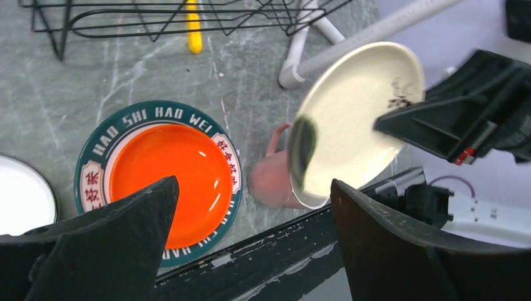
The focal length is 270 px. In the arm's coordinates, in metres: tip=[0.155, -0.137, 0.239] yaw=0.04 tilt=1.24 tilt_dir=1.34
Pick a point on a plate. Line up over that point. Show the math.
Plate: pixel (137, 152)
Where the gripper would land: (142, 203)
Error right in the picture ≈ -0.017 m
Error up in the picture ≈ 0.058 m
Picture right, in the arm's axes = (cos(yaw), sin(yaw)) = (cos(0.04), sin(0.04)) = (0.999, 0.040)
Picture up, in the arm's axes = (-sin(yaw), cos(yaw)) = (-0.040, 0.999)
Move = error right × picture right + error up × picture up = -0.017 × (0.999, 0.040) + 0.058 × (-0.040, 0.999) = (-0.019, 0.057) m
Goal = tip + move = (0.155, -0.137) + (-0.019, 0.057) = (0.136, -0.080) m
Distance to move = √((-0.019)² + 0.057²) = 0.060 m
Already lined up (within 0.02 m)? 0.060 ≥ 0.02, so no
